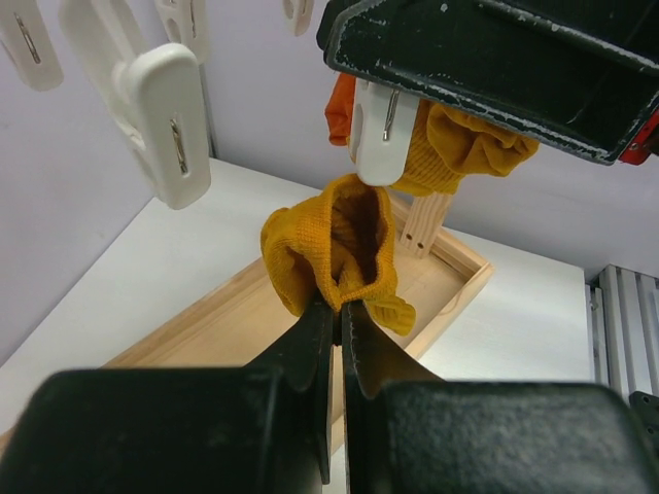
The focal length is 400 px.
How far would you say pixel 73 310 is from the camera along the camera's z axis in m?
0.530

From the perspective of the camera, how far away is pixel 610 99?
0.346ft

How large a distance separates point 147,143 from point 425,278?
0.548 m

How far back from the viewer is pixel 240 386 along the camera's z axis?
0.109ft

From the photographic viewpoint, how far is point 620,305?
61.3 cm

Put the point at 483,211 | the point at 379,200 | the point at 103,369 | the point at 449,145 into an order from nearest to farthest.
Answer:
the point at 103,369 < the point at 379,200 < the point at 449,145 < the point at 483,211

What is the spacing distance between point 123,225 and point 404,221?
434mm

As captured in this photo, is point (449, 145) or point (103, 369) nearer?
point (103, 369)

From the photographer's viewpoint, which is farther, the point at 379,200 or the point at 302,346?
the point at 379,200

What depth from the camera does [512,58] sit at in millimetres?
100

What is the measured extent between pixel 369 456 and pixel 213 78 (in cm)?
67.8

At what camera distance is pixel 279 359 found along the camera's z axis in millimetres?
84

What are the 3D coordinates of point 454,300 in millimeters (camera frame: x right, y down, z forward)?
(159, 69, 536)

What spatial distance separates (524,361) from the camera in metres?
0.543

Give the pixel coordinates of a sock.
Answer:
(330, 242)

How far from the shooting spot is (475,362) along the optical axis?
1.759 feet

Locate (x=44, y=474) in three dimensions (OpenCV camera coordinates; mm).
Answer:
(-21, 17, 29)

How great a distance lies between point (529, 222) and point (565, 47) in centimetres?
59.1
